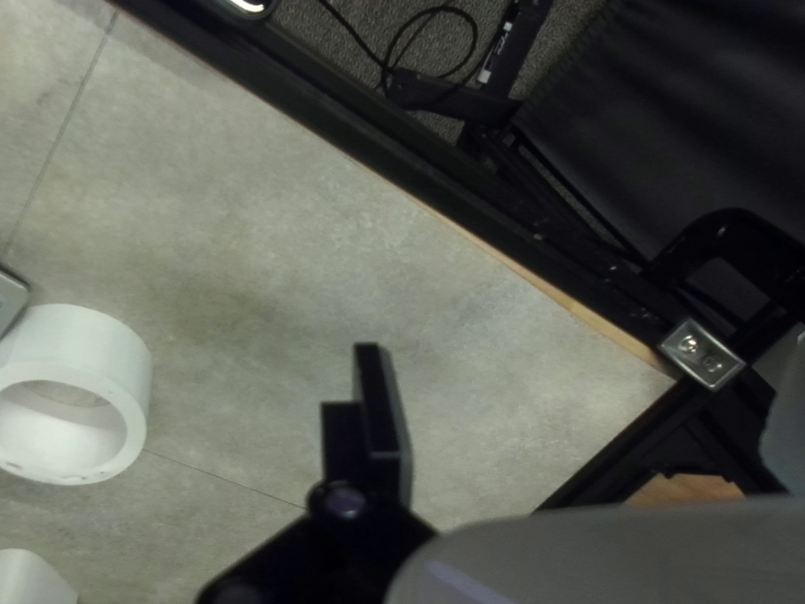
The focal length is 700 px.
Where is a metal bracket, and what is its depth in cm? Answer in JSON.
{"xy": [691, 344], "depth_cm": 32.1}
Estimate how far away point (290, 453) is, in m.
0.34
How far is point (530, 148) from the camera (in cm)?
108.9
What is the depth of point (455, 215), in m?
0.28
